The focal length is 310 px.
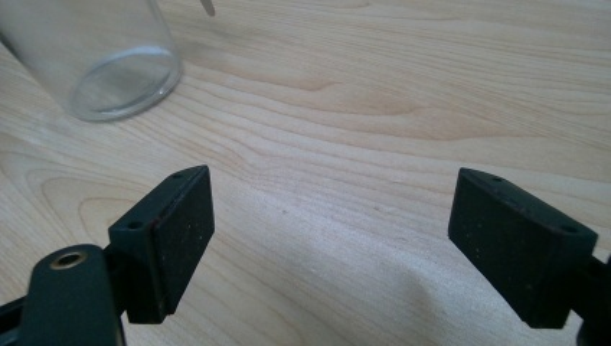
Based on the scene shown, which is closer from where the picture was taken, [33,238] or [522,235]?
[522,235]

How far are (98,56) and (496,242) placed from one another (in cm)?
18.1

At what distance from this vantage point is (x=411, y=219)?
0.131 metres

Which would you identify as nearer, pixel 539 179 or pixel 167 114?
pixel 539 179

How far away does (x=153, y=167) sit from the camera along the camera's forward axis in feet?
0.526

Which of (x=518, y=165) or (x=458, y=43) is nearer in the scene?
(x=518, y=165)

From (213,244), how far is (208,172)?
4.9 cm

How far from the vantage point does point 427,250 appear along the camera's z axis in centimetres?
12.3

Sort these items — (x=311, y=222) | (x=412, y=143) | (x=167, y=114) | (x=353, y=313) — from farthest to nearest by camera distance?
(x=167, y=114) > (x=412, y=143) > (x=311, y=222) > (x=353, y=313)

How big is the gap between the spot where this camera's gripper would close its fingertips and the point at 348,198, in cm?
2.9

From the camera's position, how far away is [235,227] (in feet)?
0.446

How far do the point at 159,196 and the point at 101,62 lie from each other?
11.9cm

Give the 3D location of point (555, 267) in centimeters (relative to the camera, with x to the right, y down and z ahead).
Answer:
(5.0, 1.9, 6.2)

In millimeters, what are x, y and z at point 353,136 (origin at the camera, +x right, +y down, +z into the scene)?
(25, -19, 161)

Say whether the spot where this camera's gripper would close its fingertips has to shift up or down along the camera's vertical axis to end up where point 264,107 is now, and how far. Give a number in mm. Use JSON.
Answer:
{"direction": "up", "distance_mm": 44}

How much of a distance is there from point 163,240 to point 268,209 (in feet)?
0.247

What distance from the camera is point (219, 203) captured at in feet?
0.471

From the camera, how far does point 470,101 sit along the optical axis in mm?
168

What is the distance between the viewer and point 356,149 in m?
0.156

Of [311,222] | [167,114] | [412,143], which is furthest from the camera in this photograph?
[167,114]

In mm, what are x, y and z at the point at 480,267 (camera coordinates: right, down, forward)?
(46, 25, 82)

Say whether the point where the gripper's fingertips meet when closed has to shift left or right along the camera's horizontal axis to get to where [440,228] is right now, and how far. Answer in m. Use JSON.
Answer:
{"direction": "right", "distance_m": 0.046}

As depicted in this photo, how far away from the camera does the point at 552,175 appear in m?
0.137

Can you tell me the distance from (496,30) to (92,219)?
25.9 cm

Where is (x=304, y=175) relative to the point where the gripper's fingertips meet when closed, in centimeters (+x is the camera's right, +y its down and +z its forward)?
(-0.9, -0.5, 3.7)

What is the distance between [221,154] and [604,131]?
187 mm

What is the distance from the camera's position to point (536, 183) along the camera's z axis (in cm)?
13.5
